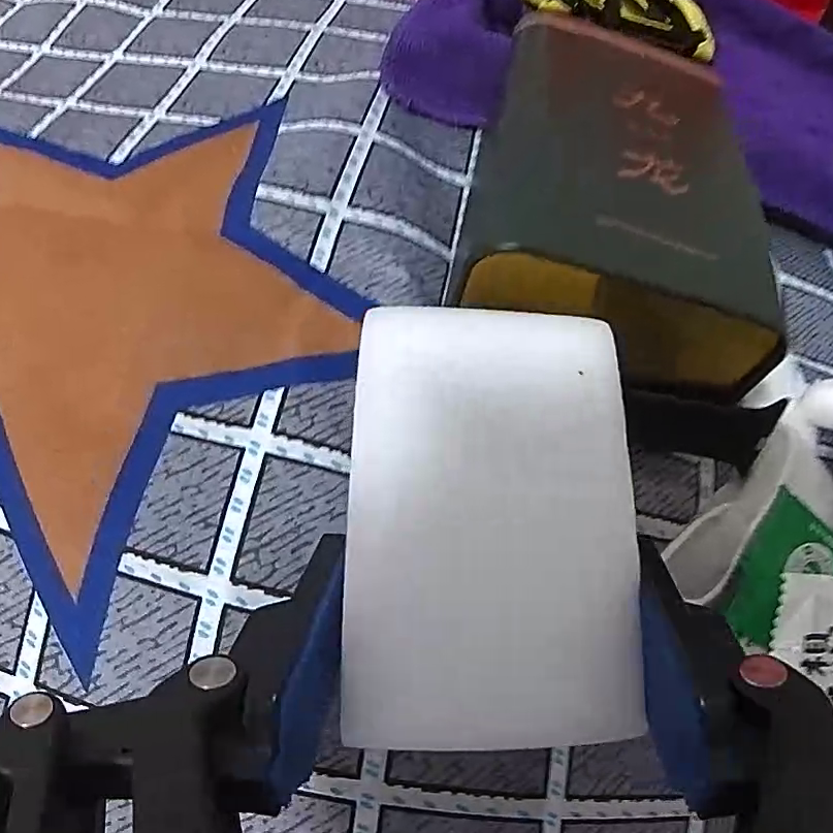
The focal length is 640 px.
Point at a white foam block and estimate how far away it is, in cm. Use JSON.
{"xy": [492, 550], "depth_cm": 10.1}
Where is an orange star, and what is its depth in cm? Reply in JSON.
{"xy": [96, 309], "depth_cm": 15.6}
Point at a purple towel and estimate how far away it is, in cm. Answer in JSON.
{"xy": [796, 89], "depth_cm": 34.5}
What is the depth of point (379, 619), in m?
0.096
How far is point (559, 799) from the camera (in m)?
0.127
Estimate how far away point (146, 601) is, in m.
0.126
